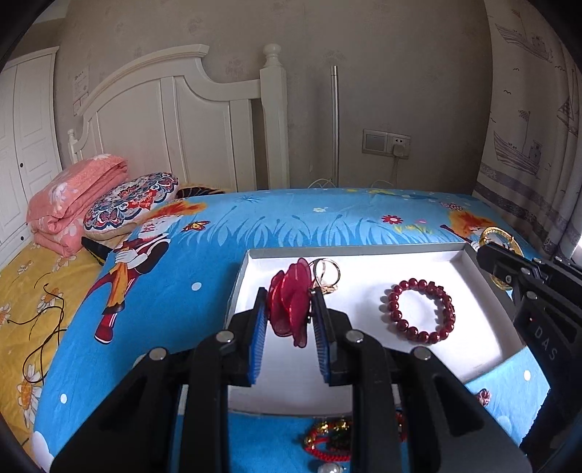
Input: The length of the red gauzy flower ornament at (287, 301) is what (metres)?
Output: 0.037 metres.
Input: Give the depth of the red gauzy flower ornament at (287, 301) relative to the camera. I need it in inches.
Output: 3.9 inches.
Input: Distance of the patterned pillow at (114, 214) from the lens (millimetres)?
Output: 496 millimetres.
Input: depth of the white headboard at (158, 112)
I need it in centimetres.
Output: 71.9 centimetres.
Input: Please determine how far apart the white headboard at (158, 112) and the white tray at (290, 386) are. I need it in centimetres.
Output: 103.0 centimetres.
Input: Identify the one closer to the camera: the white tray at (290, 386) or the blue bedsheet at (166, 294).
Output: The white tray.
